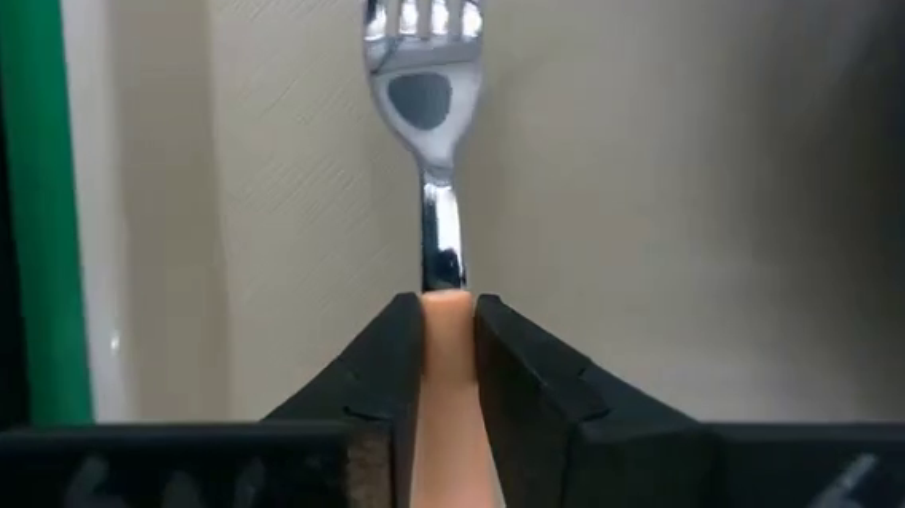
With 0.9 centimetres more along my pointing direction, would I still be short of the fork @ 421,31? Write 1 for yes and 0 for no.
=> 1
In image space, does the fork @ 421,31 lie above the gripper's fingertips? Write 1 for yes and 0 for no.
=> 1
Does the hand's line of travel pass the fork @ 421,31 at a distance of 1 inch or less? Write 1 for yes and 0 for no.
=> 0
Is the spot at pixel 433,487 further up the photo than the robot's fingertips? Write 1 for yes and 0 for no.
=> 0
